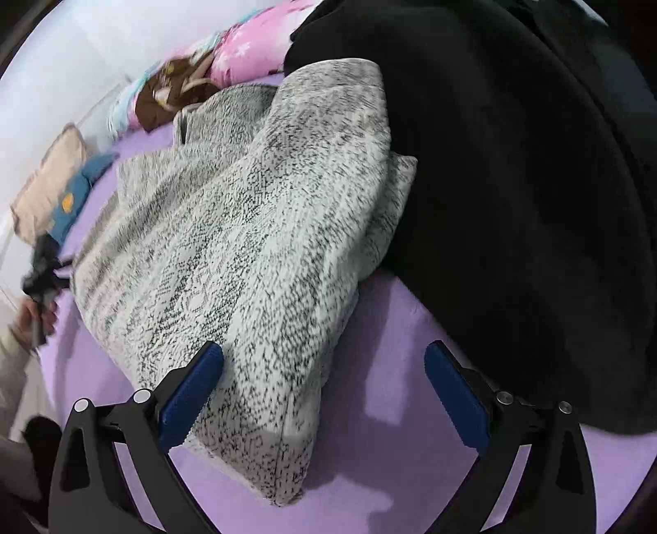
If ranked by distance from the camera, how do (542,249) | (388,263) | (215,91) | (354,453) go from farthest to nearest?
(215,91)
(388,263)
(354,453)
(542,249)

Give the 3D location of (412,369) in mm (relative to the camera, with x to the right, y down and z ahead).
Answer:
(50, 54, 135)

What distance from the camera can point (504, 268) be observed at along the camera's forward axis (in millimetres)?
114

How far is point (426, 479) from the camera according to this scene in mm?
100

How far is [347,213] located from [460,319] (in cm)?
8.9

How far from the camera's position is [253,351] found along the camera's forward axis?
10.4 cm

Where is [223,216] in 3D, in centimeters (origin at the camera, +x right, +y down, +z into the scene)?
(-6.7, -3.9, 15.3)

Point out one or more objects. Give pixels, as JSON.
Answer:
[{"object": "blue cushion", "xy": [71, 201]}]

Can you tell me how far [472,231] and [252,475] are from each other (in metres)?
0.175

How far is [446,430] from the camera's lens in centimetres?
11.1

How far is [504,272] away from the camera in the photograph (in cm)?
11.4

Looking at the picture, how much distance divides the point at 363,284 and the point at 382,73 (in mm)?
166

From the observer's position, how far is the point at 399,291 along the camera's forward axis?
0.159m

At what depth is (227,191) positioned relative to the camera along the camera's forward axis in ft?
0.529

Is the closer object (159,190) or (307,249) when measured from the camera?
(307,249)

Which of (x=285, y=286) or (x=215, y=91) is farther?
(x=215, y=91)

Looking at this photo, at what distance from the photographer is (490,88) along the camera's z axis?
9.8cm

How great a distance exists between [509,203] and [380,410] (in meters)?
0.137
